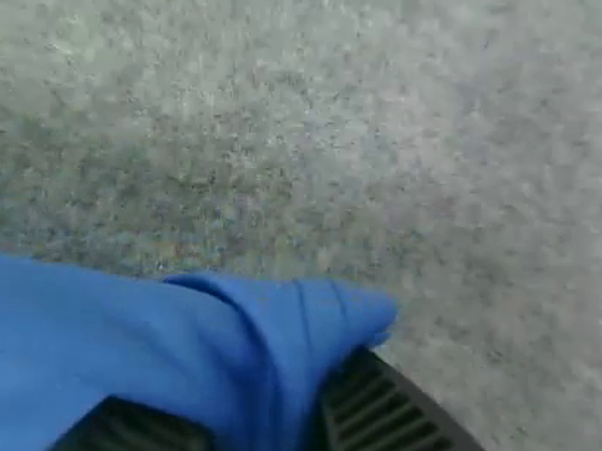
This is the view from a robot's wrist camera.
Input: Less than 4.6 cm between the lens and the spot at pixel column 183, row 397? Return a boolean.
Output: false
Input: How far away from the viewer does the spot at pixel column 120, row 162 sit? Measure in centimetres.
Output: 22.2 cm
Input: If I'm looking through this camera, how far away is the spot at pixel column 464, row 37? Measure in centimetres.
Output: 25.5 cm
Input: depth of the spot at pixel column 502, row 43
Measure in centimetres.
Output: 25.7 cm
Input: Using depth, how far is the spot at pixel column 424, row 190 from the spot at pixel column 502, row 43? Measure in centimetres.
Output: 7.2 cm
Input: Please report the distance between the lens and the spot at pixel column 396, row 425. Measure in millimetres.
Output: 98 mm
